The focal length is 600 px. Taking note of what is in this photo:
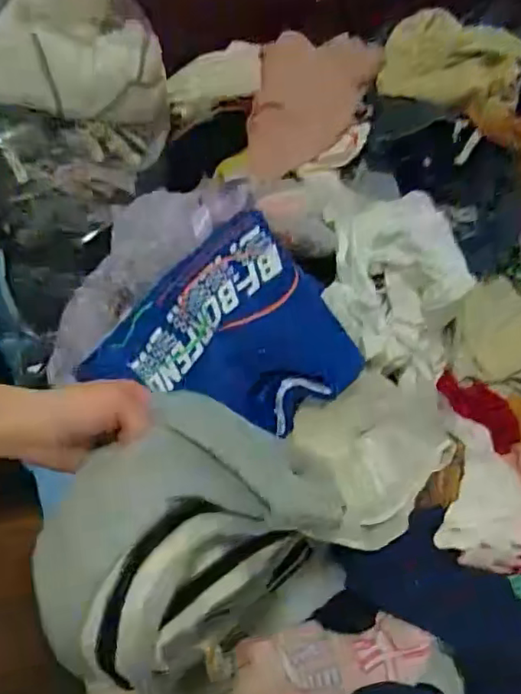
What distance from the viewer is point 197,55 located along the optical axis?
1068 mm

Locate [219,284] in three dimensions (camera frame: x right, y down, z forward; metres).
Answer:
(-0.045, -0.067, 0.725)

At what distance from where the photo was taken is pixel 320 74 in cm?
99.8

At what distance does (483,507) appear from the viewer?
2.277ft

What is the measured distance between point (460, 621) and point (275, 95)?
81.9 centimetres

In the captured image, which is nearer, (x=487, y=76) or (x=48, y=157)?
(x=48, y=157)

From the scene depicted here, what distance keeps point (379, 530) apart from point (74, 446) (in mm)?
370

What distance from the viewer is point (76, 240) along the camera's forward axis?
0.891m

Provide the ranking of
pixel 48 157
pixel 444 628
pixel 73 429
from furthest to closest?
pixel 48 157 → pixel 444 628 → pixel 73 429

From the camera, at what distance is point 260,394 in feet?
2.365

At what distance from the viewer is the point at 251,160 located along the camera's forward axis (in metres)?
1.027

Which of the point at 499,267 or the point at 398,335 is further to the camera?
the point at 499,267

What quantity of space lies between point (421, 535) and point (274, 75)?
0.731 m

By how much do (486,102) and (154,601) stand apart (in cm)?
87.6

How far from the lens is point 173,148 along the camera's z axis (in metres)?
1.067

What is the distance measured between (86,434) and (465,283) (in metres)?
0.547

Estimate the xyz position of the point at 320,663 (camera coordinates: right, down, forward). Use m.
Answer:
(0.070, 0.368, 0.639)

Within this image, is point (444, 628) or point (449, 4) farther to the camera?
point (449, 4)

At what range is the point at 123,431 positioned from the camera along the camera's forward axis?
0.439 m

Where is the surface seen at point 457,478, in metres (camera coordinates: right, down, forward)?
(0.244, 0.165, 0.703)

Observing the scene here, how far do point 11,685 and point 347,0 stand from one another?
104.1 centimetres

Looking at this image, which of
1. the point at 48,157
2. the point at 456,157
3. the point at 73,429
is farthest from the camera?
the point at 456,157

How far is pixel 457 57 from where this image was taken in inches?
38.75
